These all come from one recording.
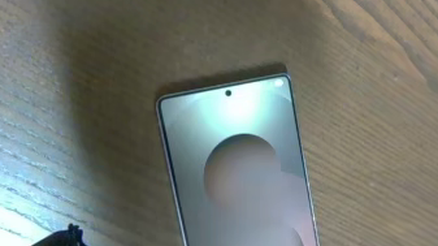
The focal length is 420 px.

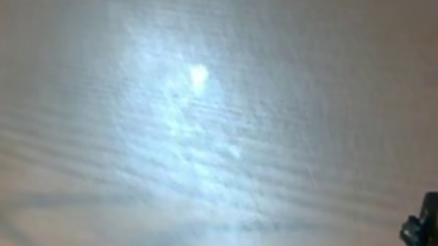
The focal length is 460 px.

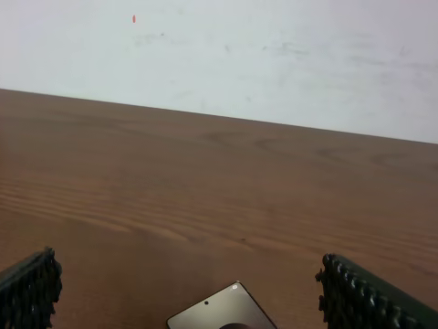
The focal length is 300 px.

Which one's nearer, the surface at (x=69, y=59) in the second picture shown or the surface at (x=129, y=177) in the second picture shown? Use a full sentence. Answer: When the surface at (x=69, y=59) in the second picture shown and the surface at (x=129, y=177) in the second picture shown are compared by distance to the camera, the closer is the surface at (x=69, y=59) in the second picture shown.
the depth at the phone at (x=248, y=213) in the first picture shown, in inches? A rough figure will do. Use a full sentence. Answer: Along the camera's viewing axis, the phone at (x=248, y=213) in the first picture shown is 10 inches out.
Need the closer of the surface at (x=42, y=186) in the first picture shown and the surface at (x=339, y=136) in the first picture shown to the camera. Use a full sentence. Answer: Between the surface at (x=42, y=186) in the first picture shown and the surface at (x=339, y=136) in the first picture shown, the lens is nearest to the surface at (x=42, y=186) in the first picture shown.
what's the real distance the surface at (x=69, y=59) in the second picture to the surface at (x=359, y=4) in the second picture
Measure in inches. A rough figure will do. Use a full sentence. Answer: Going straight from the surface at (x=69, y=59) in the second picture to the surface at (x=359, y=4) in the second picture covers 5 inches.
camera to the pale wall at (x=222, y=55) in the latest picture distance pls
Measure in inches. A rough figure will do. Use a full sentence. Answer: The pale wall at (x=222, y=55) in the latest picture has a depth from the camera of 22 inches.
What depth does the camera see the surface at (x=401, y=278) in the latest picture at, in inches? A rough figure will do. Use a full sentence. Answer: The picture puts the surface at (x=401, y=278) in the latest picture at a depth of 12 inches.
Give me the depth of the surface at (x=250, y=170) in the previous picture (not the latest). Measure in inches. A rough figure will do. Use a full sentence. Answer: The estimated depth of the surface at (x=250, y=170) in the previous picture (not the latest) from the camera is 9 inches.
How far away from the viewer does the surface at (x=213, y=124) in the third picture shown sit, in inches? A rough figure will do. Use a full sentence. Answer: The surface at (x=213, y=124) in the third picture shown is at a depth of 23 inches.
